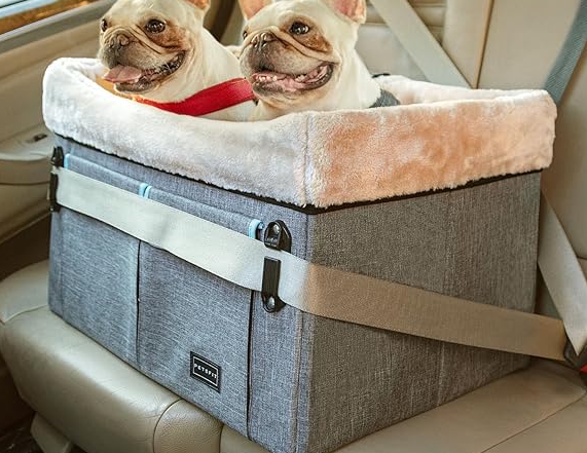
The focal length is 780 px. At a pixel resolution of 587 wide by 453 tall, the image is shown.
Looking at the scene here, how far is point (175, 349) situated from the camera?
1.06m

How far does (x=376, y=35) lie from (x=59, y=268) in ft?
2.30

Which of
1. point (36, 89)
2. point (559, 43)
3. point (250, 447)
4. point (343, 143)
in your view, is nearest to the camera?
point (343, 143)

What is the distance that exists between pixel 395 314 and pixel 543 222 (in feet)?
1.17

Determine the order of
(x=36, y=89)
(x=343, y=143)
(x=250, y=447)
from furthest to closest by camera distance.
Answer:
1. (x=36, y=89)
2. (x=250, y=447)
3. (x=343, y=143)

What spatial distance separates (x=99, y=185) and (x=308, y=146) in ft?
1.48

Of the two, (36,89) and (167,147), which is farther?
(36,89)

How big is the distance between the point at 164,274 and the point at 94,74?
1.40 ft

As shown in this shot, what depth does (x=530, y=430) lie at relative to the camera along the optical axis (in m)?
1.02

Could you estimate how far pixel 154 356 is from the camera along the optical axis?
1.10 metres

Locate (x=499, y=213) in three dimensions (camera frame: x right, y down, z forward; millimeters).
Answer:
(280, -18, 1064)

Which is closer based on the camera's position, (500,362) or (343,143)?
(343,143)

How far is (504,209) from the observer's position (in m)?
1.07

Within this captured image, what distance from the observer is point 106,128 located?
1.09m

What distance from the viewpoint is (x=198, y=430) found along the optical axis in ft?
3.35

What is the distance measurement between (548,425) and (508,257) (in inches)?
9.1

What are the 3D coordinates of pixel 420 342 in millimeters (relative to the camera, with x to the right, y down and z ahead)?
(163, 148, 1001)

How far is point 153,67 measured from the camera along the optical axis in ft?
3.44

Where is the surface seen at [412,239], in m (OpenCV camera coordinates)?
(0.14, 0.02, 0.95)

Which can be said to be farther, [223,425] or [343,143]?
[223,425]

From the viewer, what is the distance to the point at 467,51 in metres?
1.30

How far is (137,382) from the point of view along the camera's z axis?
1113 millimetres

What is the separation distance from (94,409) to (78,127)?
41 centimetres
